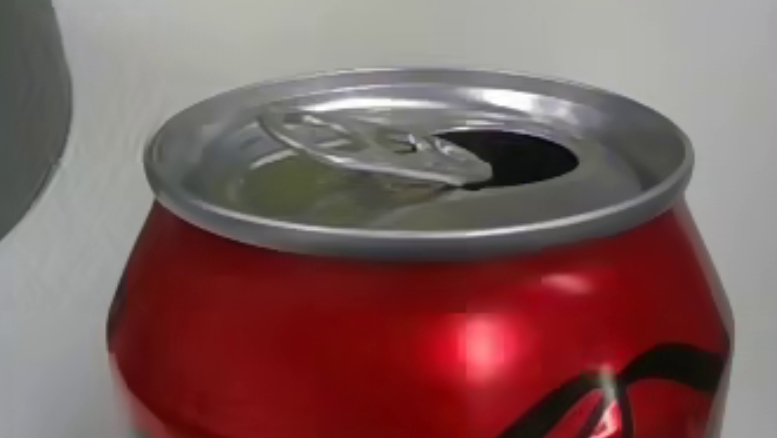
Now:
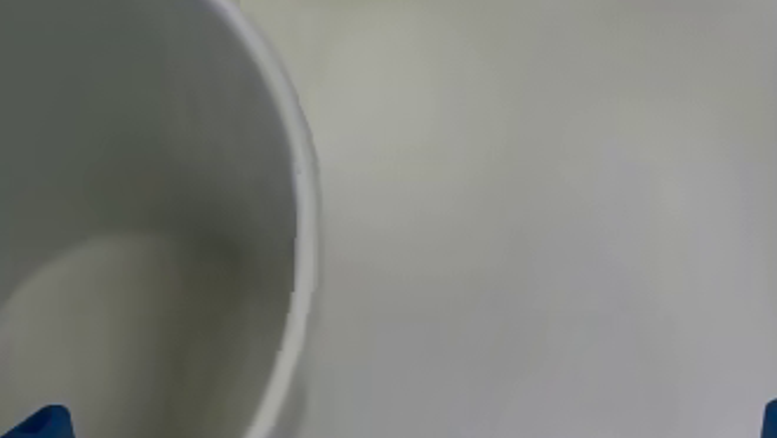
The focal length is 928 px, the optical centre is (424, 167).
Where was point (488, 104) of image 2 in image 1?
out of view
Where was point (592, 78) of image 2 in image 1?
out of view
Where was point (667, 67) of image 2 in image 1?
out of view
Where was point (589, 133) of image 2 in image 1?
out of view
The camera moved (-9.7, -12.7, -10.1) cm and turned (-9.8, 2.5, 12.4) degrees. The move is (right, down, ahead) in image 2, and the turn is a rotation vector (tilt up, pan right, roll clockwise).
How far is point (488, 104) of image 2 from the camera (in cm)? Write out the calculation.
Same point in image 1: out of view, so can't triangulate
Depth by eye ≈ 49.0 cm
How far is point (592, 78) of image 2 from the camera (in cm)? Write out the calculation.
Same point in image 1: out of view, so can't triangulate
Depth by eye ≈ 49.8 cm
